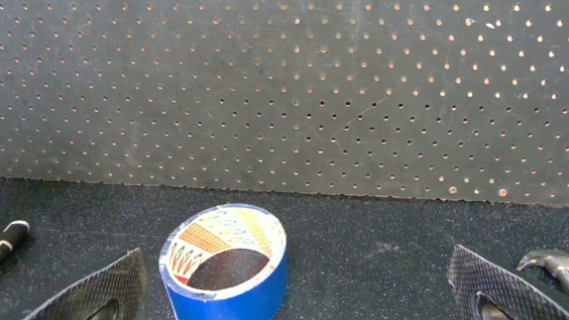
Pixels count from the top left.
In the end effector's frame, what displacement reaches the hammer seen at (567,266) in cm? No need to be exact. Use a full sentence. -> Relative to the gripper's fingertips, the hammer seen at (567,266) is positioned 21 cm right, 13 cm down and 11 cm forward.
Right or left: which way to slide the gripper toward the blue tape roll seen at (223,262)? Use a full sentence. -> To line up with the blue tape roll seen at (223,262), the gripper must shift left.
How far ahead along the tool axis is the blue tape roll seen at (223,262) from the TCP in cm? No need to be exact. Use a full sentence. -> The blue tape roll seen at (223,262) lies ahead of the gripper tips, along the gripper axis, by 13 cm.
